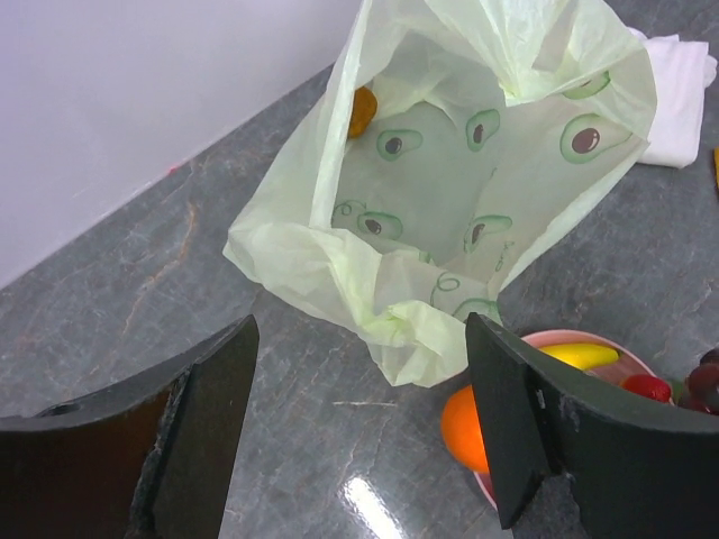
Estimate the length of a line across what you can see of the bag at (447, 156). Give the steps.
True span ≈ 19.9 cm
Edge pixels: (332, 71), (558, 238)
Apparent span = √((558 − 332)² + (238 − 71)²) = 281 px
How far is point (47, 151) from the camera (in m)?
0.46
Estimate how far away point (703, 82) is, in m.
0.50
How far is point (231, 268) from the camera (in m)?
0.53
